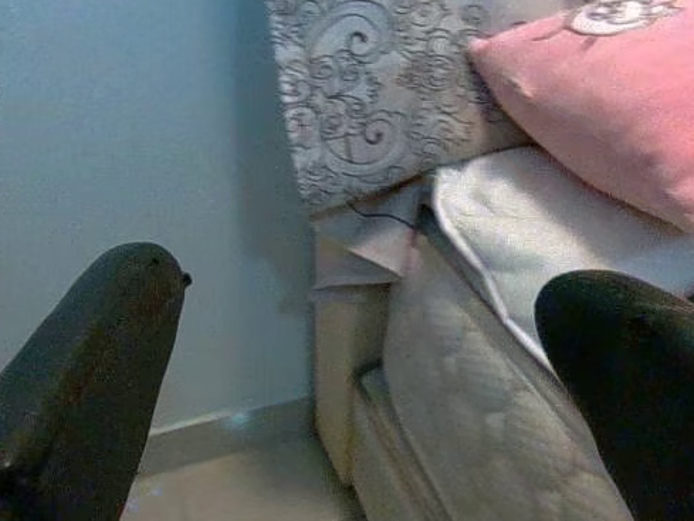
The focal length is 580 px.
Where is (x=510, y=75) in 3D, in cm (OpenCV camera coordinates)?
(13.3, -15.1, 47.0)

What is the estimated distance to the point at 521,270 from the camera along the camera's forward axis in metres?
0.449

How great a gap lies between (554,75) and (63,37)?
1.536 feet

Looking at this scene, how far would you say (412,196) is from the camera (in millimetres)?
552

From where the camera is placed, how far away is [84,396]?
0.210 feet

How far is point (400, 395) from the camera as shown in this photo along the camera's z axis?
647mm

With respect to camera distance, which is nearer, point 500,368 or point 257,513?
point 500,368

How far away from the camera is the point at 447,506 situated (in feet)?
1.904

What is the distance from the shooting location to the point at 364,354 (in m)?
0.737

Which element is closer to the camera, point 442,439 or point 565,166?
point 565,166

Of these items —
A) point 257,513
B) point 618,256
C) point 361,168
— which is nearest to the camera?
point 618,256

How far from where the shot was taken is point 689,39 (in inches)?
15.75

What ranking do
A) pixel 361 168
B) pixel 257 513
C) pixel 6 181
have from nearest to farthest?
pixel 361 168 < pixel 6 181 < pixel 257 513

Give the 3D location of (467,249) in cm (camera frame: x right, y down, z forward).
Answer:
(10.0, -1.0, 48.3)

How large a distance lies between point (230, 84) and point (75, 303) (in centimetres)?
60.6

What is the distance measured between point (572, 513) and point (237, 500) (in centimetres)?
61.5

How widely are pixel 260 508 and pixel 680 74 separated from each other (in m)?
0.788

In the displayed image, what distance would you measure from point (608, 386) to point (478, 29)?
49.1 cm

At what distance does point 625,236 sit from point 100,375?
42.9 centimetres

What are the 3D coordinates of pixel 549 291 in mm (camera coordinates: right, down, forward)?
(35, 5, 101)

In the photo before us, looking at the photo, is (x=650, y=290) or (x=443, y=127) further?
(x=443, y=127)

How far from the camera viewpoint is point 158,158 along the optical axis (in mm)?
658

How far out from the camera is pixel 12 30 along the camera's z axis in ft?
1.773
